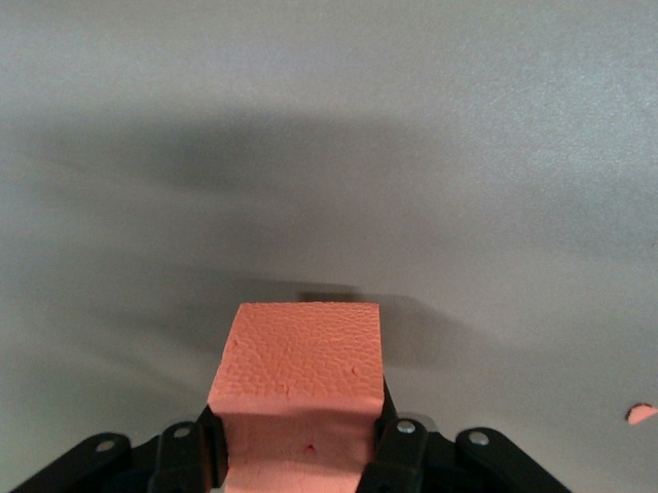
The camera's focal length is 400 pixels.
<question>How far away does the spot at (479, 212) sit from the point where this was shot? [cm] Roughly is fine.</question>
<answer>I'd say 17 cm.</answer>
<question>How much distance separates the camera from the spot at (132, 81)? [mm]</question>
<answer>Somewhere near 191 mm.</answer>
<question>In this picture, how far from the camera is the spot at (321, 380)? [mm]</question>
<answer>Somewhere near 126 mm.</answer>
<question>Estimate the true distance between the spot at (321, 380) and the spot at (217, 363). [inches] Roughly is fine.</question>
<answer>It's about 5 in.</answer>
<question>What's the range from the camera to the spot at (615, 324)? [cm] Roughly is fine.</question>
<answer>Depth: 17 cm.</answer>
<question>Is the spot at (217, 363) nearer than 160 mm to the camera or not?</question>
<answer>no</answer>
